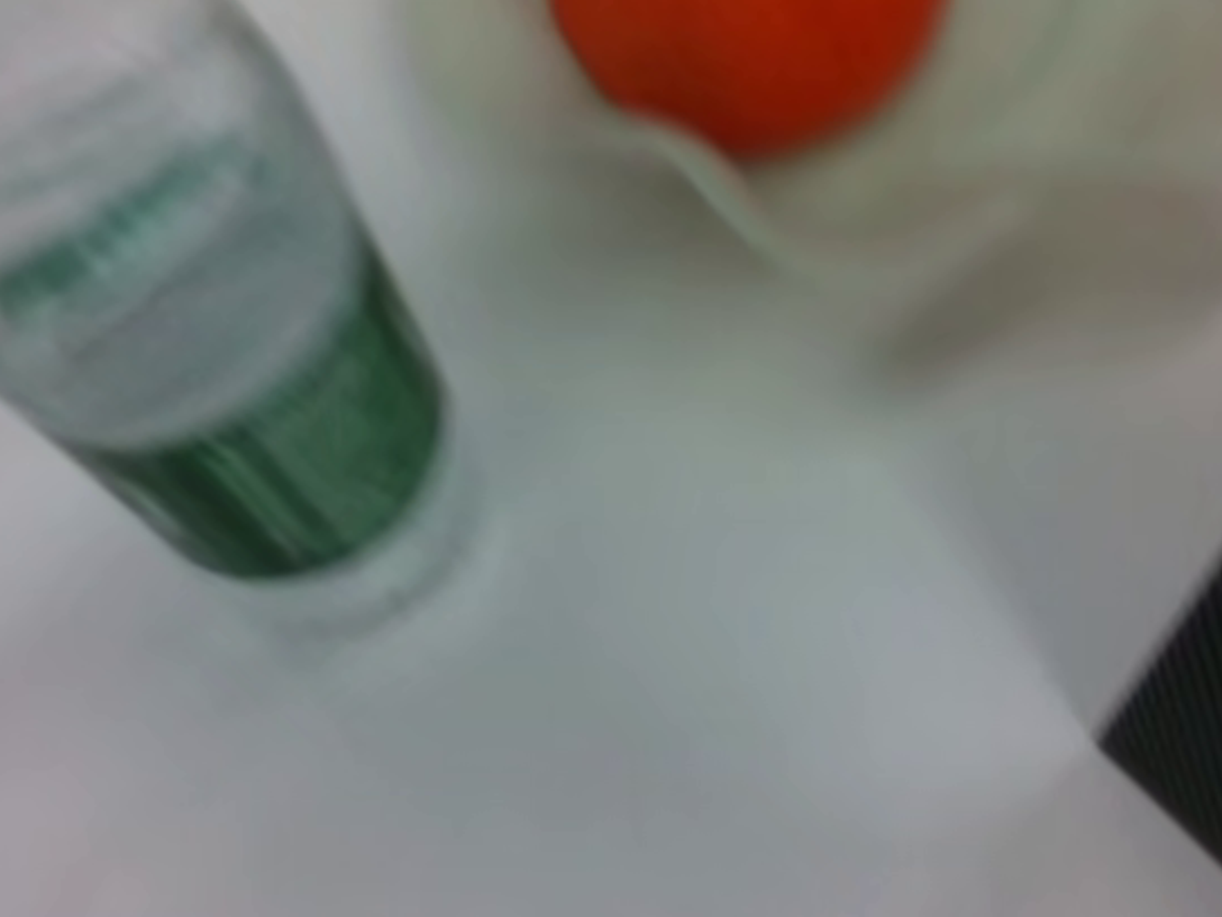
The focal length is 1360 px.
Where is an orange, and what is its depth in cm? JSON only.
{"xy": [751, 1], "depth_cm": 25.7}
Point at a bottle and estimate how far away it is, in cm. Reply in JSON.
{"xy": [203, 315], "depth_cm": 17.5}
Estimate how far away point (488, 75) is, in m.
0.317
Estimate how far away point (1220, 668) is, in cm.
18.3
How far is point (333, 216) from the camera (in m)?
0.188
